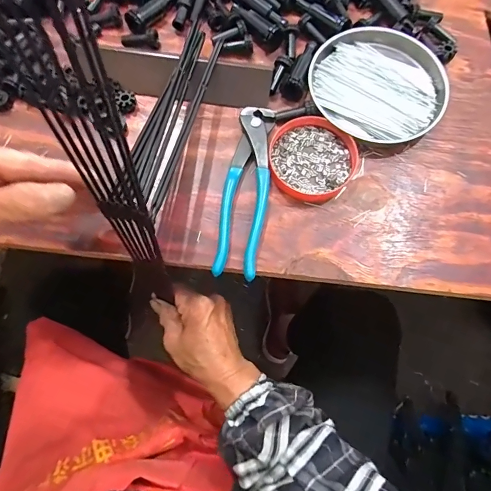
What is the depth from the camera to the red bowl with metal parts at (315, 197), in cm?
35.5
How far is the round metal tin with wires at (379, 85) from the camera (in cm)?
37.6
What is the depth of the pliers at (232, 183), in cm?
34.5
